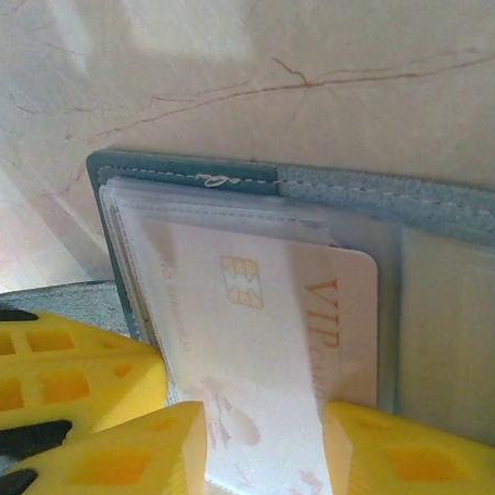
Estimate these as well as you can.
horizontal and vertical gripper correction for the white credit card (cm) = 0.0 left, 2.2 up
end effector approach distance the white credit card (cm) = 0.5
